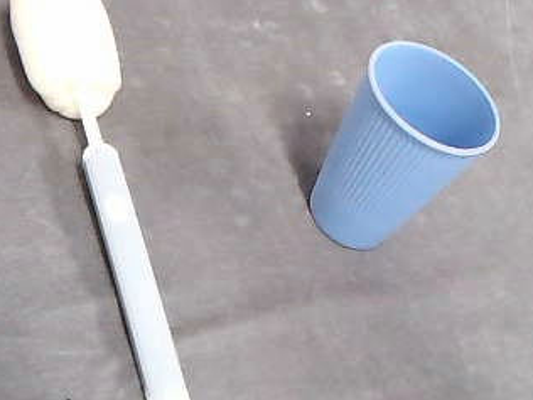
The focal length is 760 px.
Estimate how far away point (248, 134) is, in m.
0.502
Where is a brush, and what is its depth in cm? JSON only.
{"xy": [112, 211], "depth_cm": 39.5}
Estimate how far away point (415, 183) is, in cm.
41.8
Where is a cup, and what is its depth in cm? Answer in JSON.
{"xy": [405, 145], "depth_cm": 39.6}
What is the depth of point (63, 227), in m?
0.402
